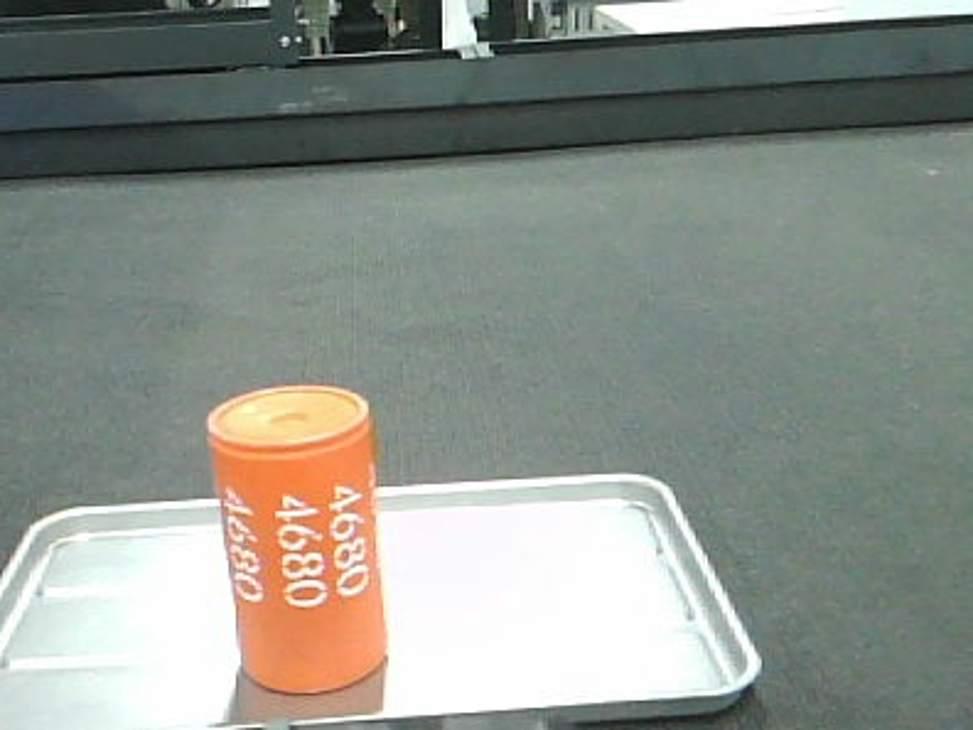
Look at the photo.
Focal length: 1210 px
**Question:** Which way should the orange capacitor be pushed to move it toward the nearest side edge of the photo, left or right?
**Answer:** Left.

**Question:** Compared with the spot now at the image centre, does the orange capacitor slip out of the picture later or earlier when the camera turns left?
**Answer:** Later.

